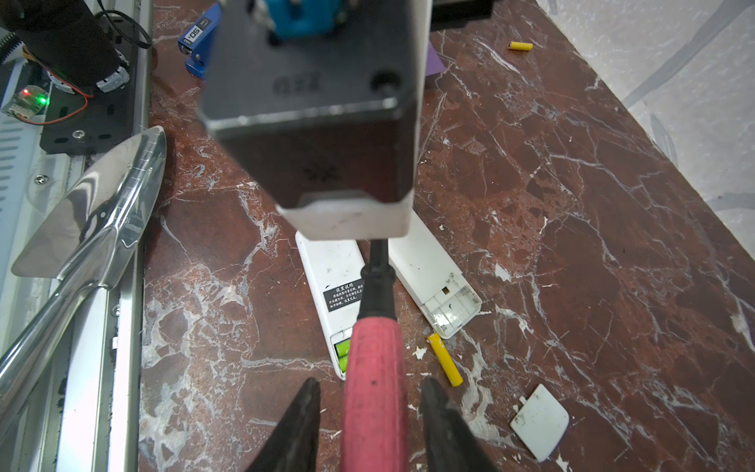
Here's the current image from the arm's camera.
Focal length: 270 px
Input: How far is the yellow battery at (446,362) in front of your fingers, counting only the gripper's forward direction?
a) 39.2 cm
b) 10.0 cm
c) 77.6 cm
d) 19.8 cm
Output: b
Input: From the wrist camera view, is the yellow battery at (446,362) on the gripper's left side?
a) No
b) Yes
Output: a
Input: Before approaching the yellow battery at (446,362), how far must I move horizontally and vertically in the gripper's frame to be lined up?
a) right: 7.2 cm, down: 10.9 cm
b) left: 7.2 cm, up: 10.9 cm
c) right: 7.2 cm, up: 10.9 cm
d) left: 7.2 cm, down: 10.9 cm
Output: a
